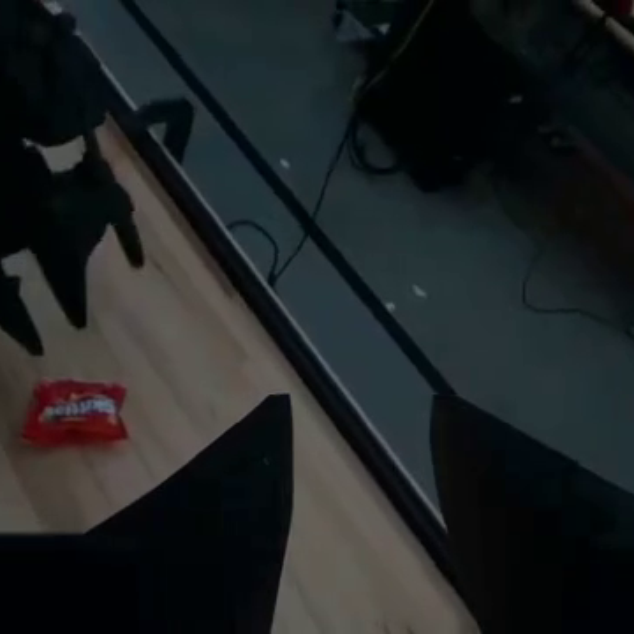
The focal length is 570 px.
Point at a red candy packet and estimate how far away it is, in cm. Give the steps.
Pixel: (74, 407)
Opposite edges: (30, 413), (118, 413)
Size in the image = 118 − 30 = 88 px
Actual size ≈ 6.9 cm
Depth = focal length × actual size ÷ size in the image = 570 × 6.9 ÷ 88 = 44.7 cm
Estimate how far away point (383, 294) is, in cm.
204.6
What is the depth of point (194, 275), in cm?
62.4
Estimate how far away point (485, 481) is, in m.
0.079
